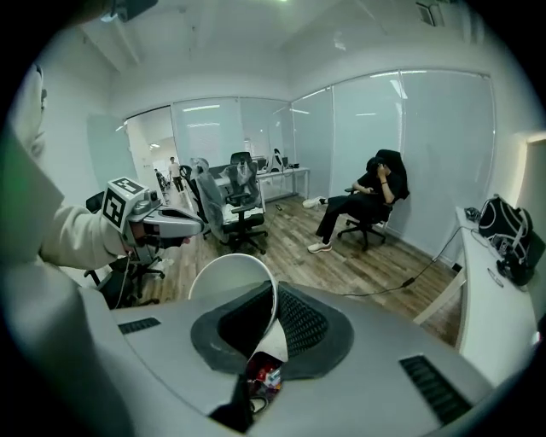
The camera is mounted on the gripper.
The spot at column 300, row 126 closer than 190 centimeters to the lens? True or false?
False.

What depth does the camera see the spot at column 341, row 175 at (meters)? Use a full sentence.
Seen from the camera, the spot at column 341, row 175 lies at a depth of 2.085 meters.

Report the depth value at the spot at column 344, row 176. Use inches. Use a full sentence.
Along the camera's viewing axis, the spot at column 344, row 176 is 80.4 inches out.

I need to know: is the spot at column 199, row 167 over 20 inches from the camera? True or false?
True.

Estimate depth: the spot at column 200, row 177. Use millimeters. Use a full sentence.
The depth of the spot at column 200, row 177 is 1041 millimeters.

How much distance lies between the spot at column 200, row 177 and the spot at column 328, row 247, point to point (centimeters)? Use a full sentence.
A string stretched from the spot at column 200, row 177 to the spot at column 328, row 247 would measure 156.2 centimeters.

